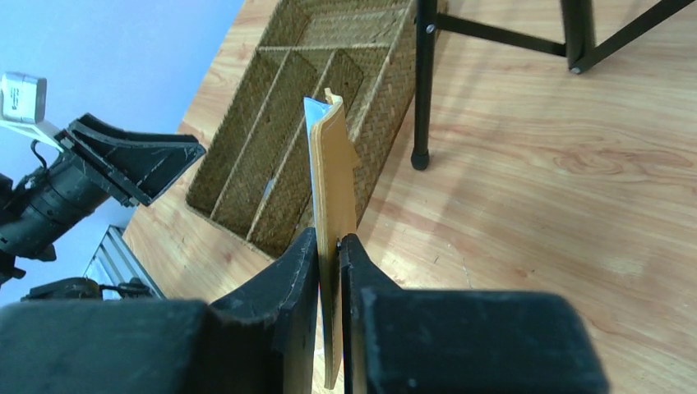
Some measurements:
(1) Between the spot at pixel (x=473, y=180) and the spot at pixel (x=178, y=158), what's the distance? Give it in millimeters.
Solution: 306 millimeters
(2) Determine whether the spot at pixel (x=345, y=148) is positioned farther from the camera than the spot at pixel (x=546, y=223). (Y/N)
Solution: N
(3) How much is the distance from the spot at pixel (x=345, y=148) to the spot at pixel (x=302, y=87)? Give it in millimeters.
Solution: 361 millimeters
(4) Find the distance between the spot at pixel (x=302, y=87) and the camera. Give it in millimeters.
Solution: 485 millimeters
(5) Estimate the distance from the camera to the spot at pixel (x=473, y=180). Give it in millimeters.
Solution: 325 millimeters
